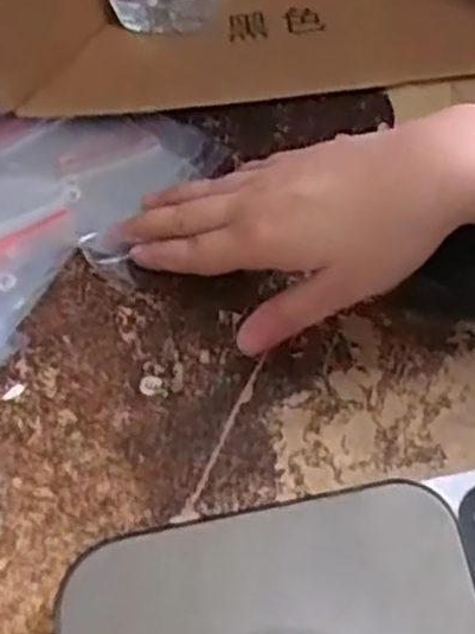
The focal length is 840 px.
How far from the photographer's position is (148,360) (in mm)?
389

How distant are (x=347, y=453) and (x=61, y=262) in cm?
16.9

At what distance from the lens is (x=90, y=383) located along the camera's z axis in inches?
15.16

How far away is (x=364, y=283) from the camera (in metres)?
0.345

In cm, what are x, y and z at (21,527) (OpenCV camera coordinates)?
(-8.4, 8.2, 35.5)

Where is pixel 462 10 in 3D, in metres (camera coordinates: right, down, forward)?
(0.135, -0.185, 0.478)

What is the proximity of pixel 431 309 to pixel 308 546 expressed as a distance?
133mm

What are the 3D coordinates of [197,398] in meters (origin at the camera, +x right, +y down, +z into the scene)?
(-0.016, 0.035, 0.376)

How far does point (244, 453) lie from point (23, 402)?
0.100 metres

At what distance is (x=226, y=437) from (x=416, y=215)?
0.124m

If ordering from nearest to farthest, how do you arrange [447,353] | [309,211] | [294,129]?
1. [309,211]
2. [447,353]
3. [294,129]

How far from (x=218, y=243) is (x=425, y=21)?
8.32 inches

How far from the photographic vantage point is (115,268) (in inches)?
16.16

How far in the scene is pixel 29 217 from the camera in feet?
1.429

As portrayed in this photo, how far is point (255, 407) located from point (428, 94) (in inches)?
8.53

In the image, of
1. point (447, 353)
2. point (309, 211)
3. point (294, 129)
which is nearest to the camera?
point (309, 211)

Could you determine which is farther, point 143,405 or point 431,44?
point 431,44

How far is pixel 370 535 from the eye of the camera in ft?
0.977

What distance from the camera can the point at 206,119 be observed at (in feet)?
1.527

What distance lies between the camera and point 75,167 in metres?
0.453

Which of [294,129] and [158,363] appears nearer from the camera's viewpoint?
[158,363]

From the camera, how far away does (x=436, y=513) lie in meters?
0.300
